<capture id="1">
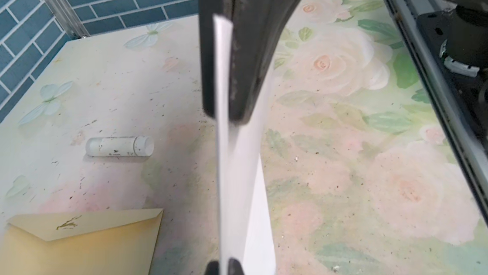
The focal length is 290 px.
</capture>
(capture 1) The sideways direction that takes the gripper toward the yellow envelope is left.
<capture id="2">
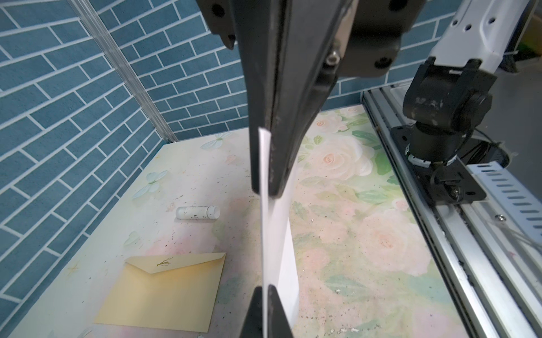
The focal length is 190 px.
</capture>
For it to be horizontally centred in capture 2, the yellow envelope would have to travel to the right.
